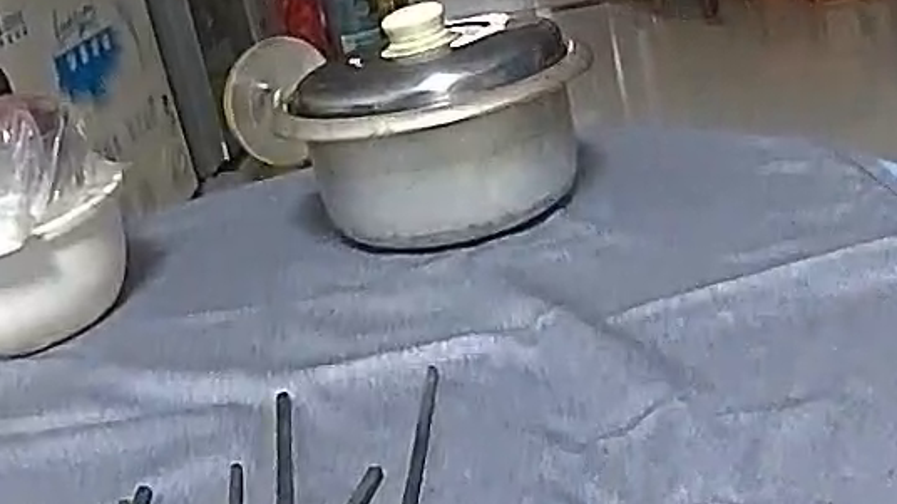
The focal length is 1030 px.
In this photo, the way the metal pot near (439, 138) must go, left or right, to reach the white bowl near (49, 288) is left.
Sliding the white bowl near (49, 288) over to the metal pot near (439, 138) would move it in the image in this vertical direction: up.
